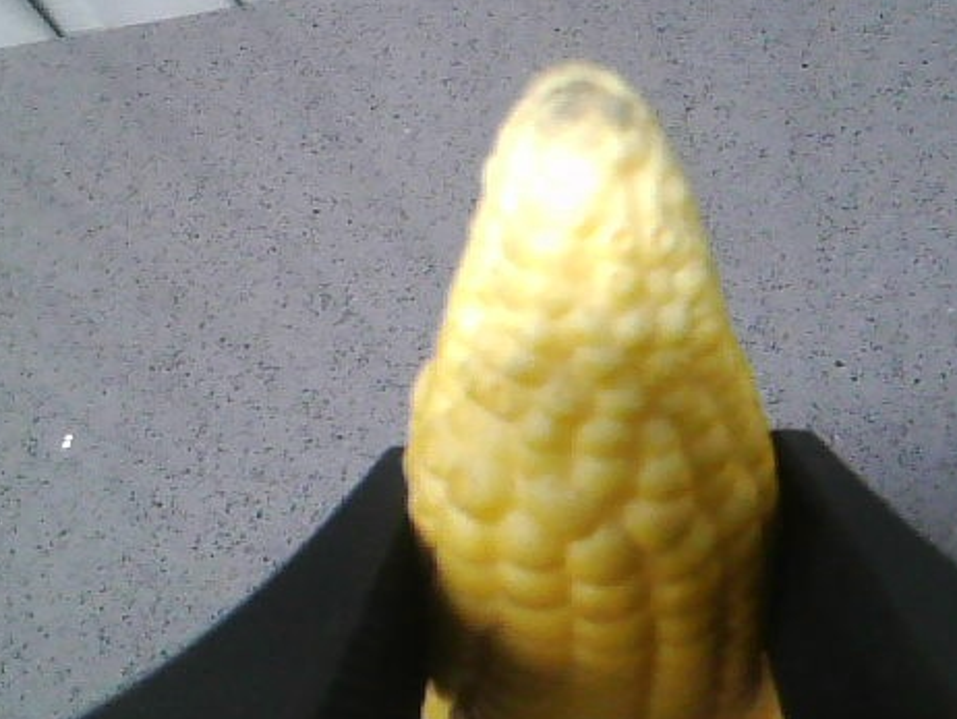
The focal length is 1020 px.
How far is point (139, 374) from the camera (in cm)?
51.2
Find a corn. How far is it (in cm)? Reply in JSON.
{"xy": [591, 456], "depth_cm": 8.9}
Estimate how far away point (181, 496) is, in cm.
47.3
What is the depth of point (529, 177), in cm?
8.5
